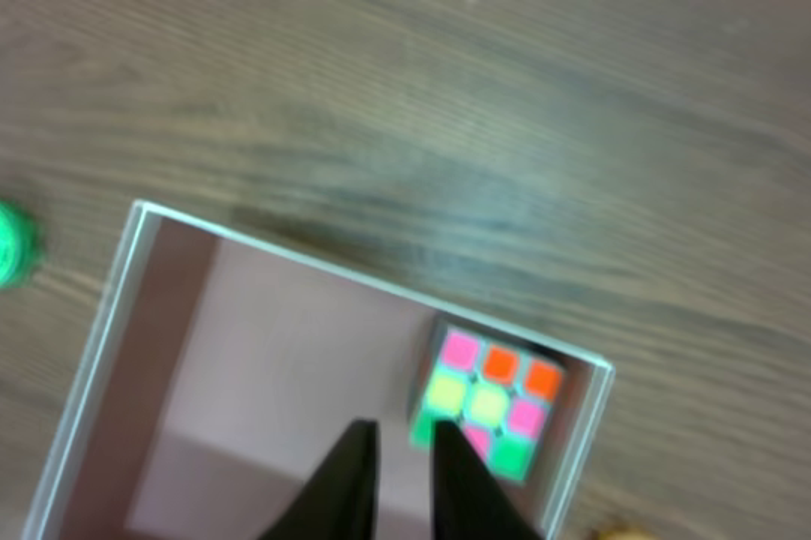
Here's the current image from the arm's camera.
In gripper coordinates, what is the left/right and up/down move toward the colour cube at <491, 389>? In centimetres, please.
right: 4.3cm; down: 7.0cm
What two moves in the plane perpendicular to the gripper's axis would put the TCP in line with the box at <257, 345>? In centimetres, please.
left: 7.9cm; down: 8.4cm
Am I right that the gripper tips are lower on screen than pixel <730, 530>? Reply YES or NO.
NO
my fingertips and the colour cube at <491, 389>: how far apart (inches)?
5.3in
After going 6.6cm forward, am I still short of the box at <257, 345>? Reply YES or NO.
YES
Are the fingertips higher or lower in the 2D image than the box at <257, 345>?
lower
